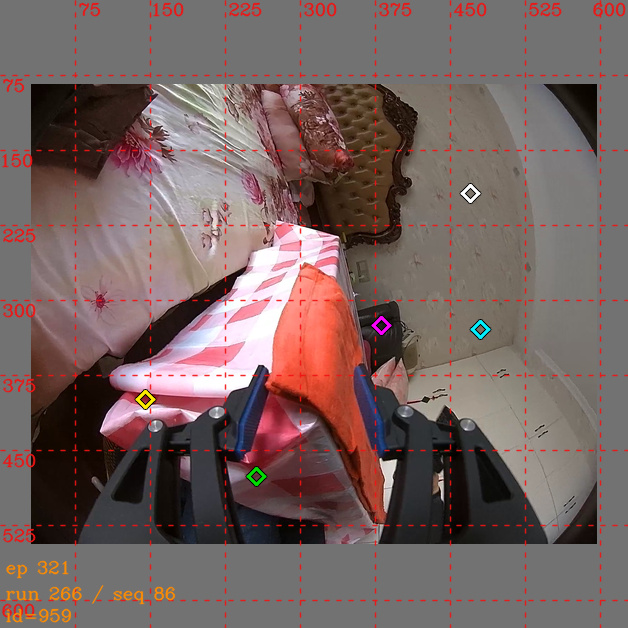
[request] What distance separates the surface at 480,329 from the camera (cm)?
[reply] 176.8
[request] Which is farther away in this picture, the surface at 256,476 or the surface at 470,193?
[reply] surface at 470,193
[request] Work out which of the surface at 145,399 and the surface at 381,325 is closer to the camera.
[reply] surface at 145,399
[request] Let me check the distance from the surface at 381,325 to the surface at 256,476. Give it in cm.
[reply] 154.3
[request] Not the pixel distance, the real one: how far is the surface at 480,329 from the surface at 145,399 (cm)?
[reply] 246.5
